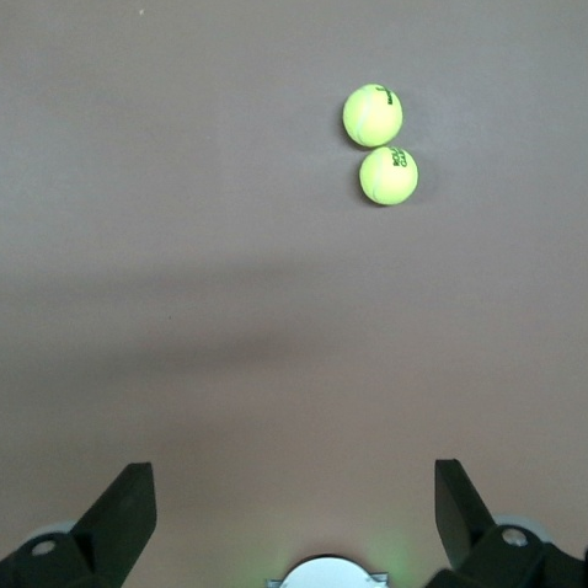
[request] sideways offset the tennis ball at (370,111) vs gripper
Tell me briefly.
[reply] 2.5in right.
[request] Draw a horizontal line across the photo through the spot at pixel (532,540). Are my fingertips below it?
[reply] No.
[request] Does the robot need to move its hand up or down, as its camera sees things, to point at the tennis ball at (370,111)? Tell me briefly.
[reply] Direction: up.
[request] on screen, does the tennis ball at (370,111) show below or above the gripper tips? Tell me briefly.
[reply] In the image, the tennis ball at (370,111) is above the gripper tips.
